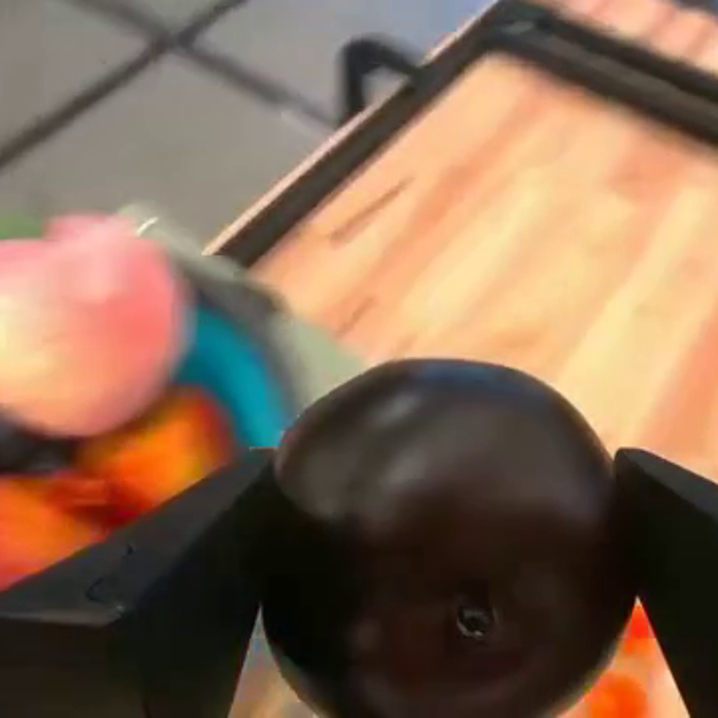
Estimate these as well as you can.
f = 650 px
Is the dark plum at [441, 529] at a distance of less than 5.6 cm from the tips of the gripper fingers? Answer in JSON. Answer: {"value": true}
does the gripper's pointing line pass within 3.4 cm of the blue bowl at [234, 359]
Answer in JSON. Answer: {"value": false}
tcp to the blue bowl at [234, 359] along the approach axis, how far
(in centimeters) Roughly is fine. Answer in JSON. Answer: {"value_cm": 14}
